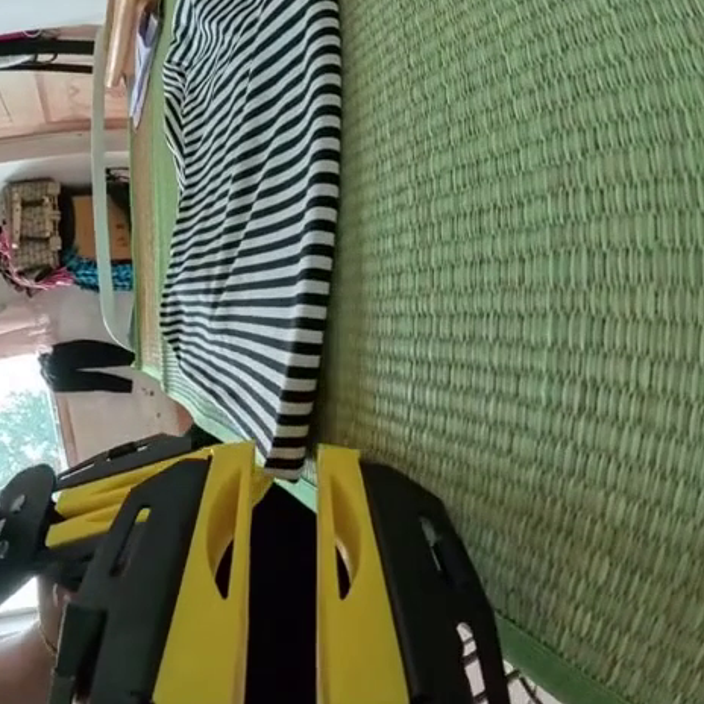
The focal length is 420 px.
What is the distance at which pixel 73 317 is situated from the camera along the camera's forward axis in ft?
8.53

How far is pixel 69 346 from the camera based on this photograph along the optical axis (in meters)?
2.59

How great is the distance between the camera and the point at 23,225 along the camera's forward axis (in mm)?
1856

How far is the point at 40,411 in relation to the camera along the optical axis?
2642 mm

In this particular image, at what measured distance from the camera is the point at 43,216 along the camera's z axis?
6.283 feet

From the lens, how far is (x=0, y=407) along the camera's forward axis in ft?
8.08

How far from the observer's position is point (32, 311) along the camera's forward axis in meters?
2.41

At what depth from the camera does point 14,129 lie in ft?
4.98

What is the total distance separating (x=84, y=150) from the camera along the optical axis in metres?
1.82
